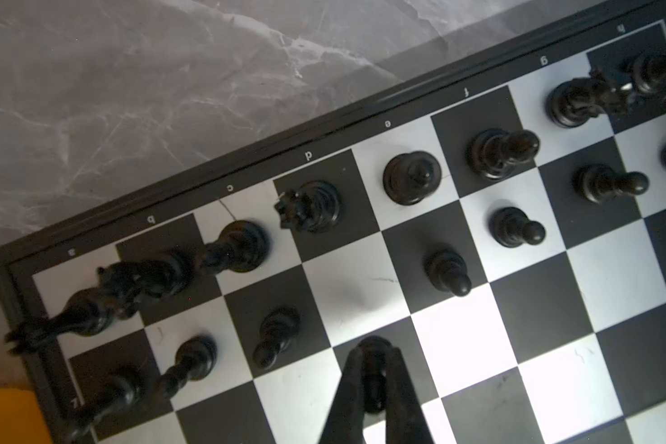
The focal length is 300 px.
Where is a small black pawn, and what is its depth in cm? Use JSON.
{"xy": [513, 229], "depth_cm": 11.5}
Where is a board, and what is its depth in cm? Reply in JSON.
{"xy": [604, 357], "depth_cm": 13.0}
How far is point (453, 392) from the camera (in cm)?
12.9
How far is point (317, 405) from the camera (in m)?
0.129
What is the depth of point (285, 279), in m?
0.128
